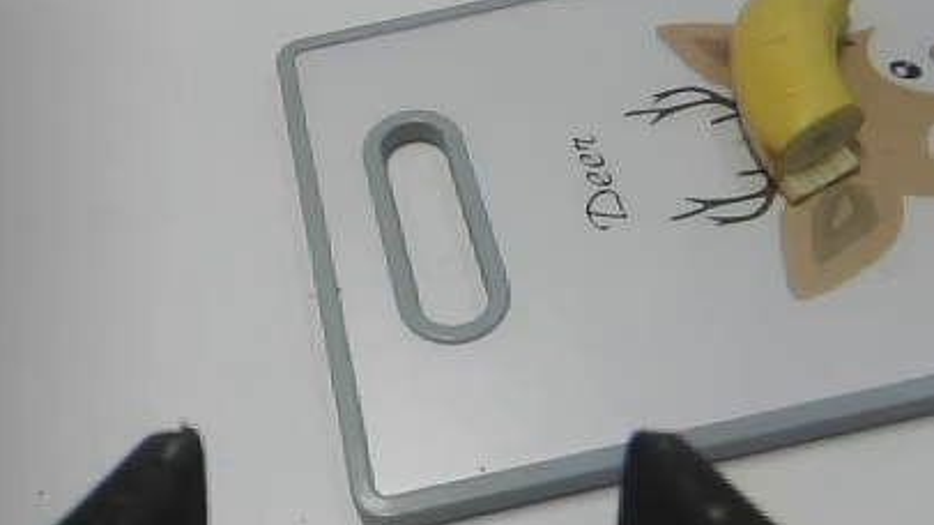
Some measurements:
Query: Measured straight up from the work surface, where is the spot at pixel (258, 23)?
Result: 0 mm
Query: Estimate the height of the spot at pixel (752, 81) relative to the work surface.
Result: 27 mm
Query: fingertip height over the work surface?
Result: 216 mm
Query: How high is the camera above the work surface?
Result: 331 mm
